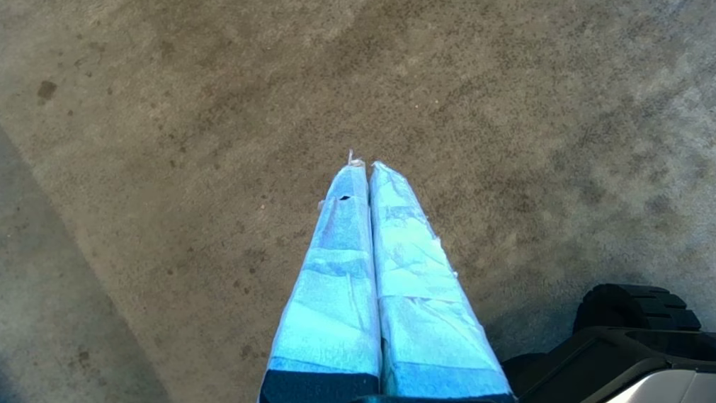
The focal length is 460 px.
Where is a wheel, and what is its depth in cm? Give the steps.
Pixel: (642, 307)
Endpoints: (577, 308), (685, 307)
Apparent size = √((685 - 577)² + (308 - 307)²) = 108 px
True size ≈ 11.3 cm
Depth = focal length × true size / apparent size = 460 × 11.3 / 108 = 48.1 cm
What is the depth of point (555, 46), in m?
0.529
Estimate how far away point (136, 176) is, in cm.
54.8
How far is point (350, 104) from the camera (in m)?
0.537
